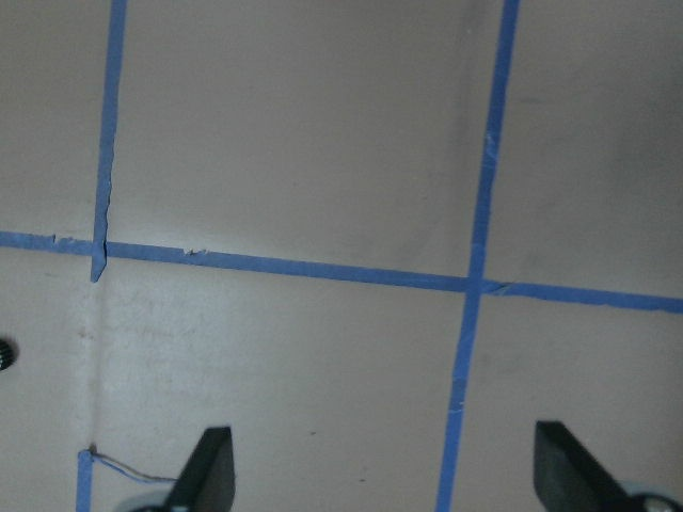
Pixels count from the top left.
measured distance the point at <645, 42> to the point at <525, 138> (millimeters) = 94
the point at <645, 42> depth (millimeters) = 309
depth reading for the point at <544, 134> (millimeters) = 315
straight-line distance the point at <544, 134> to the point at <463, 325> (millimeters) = 133
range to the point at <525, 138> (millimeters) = 315
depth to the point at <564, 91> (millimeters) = 312
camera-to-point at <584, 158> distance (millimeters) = 316
